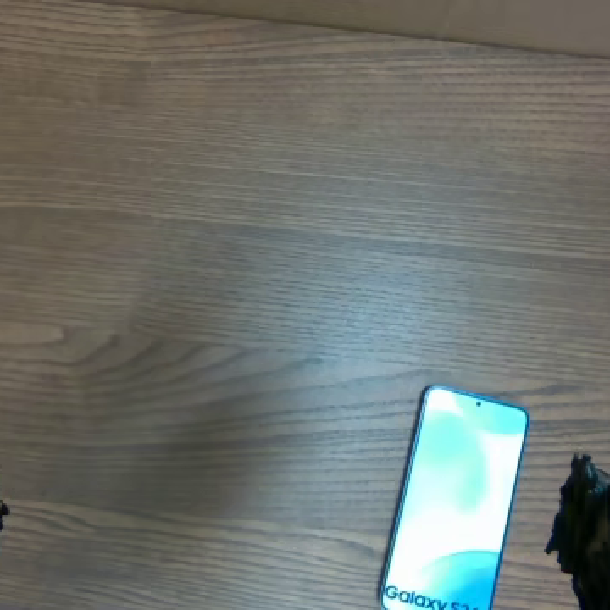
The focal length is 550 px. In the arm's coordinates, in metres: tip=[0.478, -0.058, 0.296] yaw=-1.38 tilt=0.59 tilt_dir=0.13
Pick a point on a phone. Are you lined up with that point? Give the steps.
Phone: pixel (449, 532)
Spot straight below the gripper: (242, 408)
Offset right in the picture ≈ 0.143 m
Offset up in the picture ≈ -0.085 m
Picture right, in the arm's axes = (cos(yaw), sin(yaw)) = (cos(-1.38), sin(-1.38)) = (0.190, -0.982)
Picture up, in the arm's axes = (-sin(yaw), cos(yaw)) = (0.982, 0.190)
Move = offset right · picture right + offset up · picture up = 0.143 · (0.190, -0.982) + (-0.085) · (0.982, 0.190) = (-0.056, -0.157) m
New position = tip + move = (0.478, -0.058) + (-0.056, -0.157) = (0.422, -0.215) m
Distance to move = √((-0.056)² + (-0.157)²) = 0.167 m
Lined up (within 0.02 m)? 0.167 ≥ 0.02, so no
